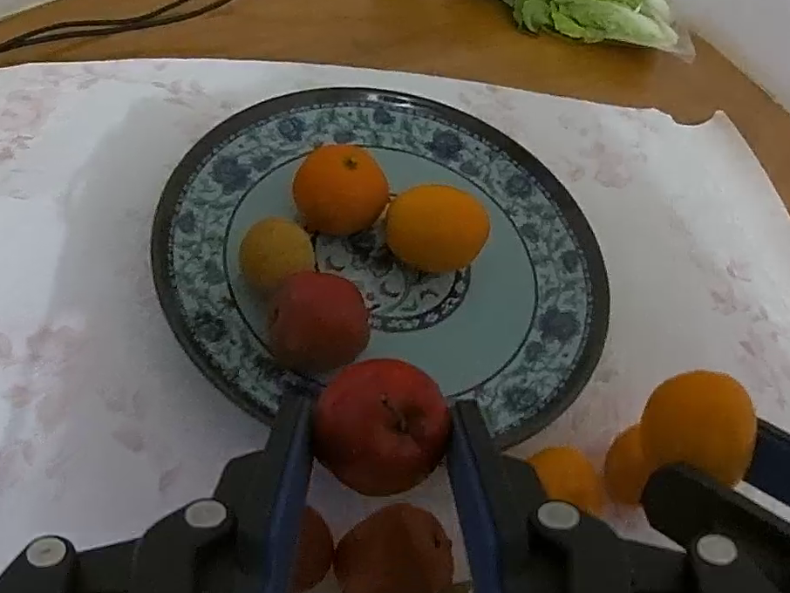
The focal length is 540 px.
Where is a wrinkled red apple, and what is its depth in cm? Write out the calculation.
Pixel: (321, 327)
Opposite edges: (269, 323), (369, 323)
Size in the image = 369 - 269 = 100 px
Actual size: about 3.0 cm
Depth = focal length * actual size / size in the image = 540 * 3.0 / 100 = 16.2 cm
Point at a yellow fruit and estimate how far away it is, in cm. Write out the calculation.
Pixel: (438, 225)
Opposite edges: (386, 228), (489, 228)
Size in the image = 489 - 386 = 103 px
Actual size: about 3.8 cm
Depth = focal length * actual size / size in the image = 540 * 3.8 / 103 = 19.9 cm
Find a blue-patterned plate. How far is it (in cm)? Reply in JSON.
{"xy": [510, 331], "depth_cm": 19.5}
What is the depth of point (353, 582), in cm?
12.1
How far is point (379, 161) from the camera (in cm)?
23.6
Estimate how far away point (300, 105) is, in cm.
23.3
